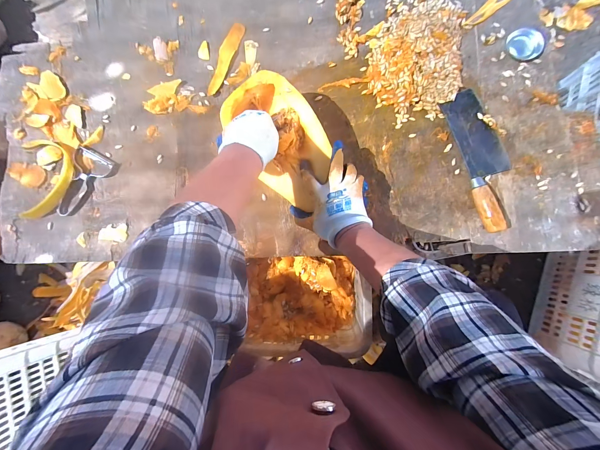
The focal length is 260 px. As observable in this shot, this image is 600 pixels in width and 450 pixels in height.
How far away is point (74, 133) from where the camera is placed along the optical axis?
22.08 inches

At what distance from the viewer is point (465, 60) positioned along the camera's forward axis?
511 mm

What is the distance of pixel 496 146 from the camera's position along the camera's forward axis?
47.8 centimetres

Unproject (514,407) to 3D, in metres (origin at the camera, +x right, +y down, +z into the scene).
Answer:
(0.149, 0.127, 0.179)

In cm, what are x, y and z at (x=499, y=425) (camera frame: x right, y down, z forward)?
(13.8, 14.0, 17.9)

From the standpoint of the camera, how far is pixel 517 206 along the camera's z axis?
1.572ft

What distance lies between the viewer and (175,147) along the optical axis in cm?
55.4

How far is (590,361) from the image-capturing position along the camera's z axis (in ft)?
1.807

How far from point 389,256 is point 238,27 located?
1.858 feet

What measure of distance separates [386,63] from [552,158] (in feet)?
1.176

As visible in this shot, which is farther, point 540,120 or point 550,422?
point 540,120

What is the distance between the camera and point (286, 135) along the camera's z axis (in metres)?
0.439

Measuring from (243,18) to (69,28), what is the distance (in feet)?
1.328

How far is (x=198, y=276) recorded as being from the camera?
0.232m

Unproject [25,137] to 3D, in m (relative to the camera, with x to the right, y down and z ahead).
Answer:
(-0.607, -0.194, 0.569)

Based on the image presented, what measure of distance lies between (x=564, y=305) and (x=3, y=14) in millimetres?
2143

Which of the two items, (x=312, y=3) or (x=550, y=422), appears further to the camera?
(x=312, y=3)

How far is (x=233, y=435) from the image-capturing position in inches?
5.53

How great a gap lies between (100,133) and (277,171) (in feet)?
1.370

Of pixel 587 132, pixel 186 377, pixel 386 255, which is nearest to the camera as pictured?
pixel 186 377

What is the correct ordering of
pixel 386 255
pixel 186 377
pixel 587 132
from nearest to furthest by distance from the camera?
pixel 186 377 < pixel 386 255 < pixel 587 132

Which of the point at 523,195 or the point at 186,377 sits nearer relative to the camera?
the point at 186,377

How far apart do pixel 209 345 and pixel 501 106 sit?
63.3 cm
